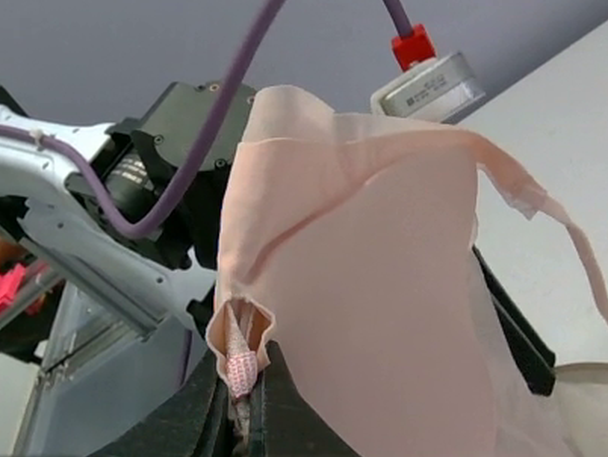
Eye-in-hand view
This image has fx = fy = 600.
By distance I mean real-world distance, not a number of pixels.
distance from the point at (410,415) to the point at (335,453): 0.10 m.
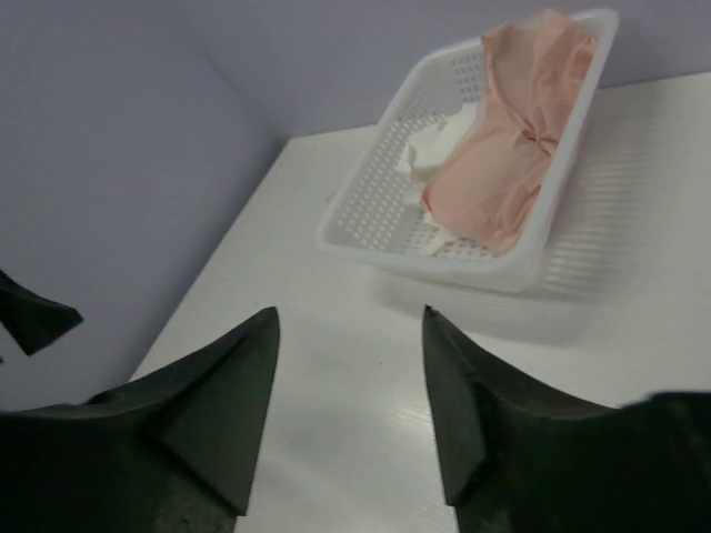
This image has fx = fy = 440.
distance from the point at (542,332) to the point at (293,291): 0.37 m.
